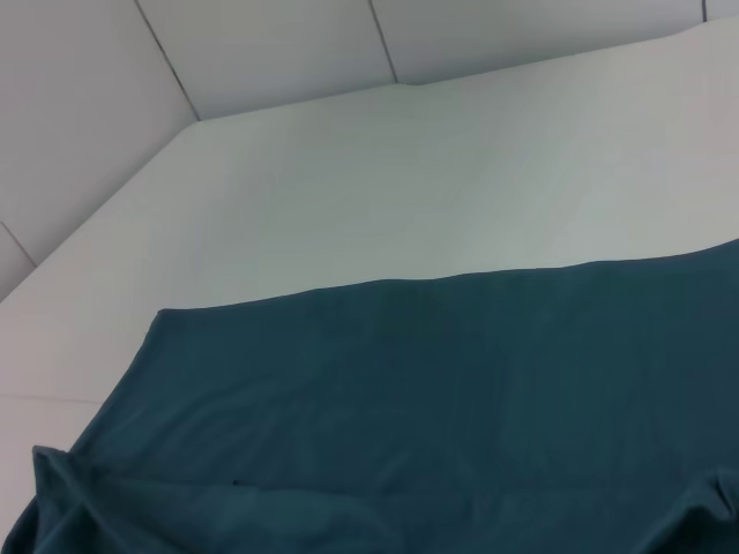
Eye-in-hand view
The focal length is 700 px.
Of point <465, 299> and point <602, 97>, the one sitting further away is point <602, 97>.
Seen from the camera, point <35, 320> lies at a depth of 83 centimeters.
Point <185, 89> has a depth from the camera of 119 centimeters.
